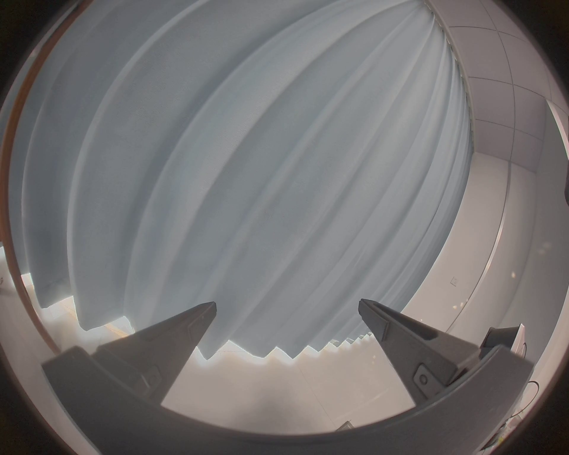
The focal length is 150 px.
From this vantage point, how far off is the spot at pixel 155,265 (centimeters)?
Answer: 20.7 cm
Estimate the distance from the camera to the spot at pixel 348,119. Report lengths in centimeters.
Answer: 29.0 cm
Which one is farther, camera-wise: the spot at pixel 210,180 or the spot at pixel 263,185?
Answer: The spot at pixel 263,185
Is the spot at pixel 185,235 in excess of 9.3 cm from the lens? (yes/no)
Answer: Yes
